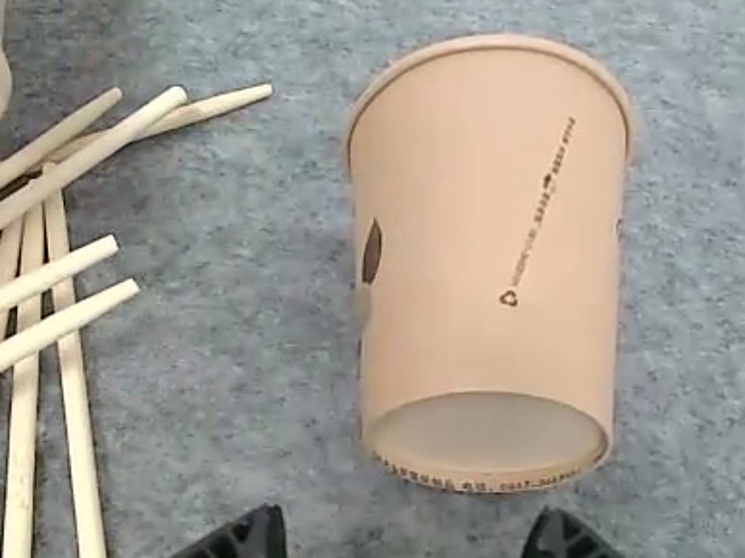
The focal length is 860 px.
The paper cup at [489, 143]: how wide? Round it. 5 centimetres
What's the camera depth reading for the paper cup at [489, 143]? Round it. 18 centimetres
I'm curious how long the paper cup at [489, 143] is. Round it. 10 centimetres
